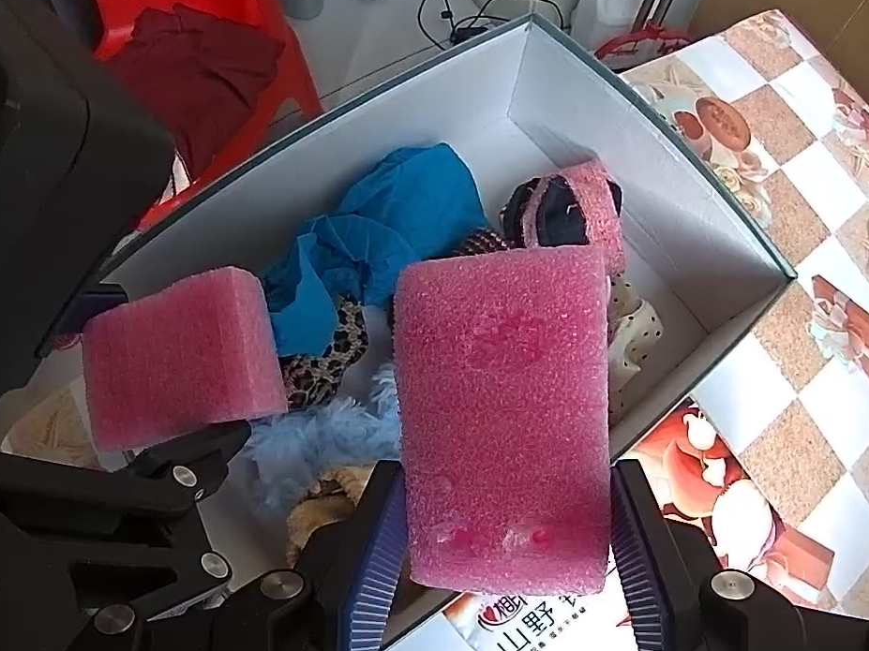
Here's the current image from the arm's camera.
1. Does the pink foam block located at (501, 339) have a width larger than 0.019m? Return JSON.
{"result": true}
2. What is the longest measurement of the pink foam block located at (501, 339) (metres)? Return JSON.
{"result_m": 0.069}
3. how far away is the pink foam block located at (501, 339) from the camera in this shot
(in metres) Return JSON.
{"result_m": 0.112}
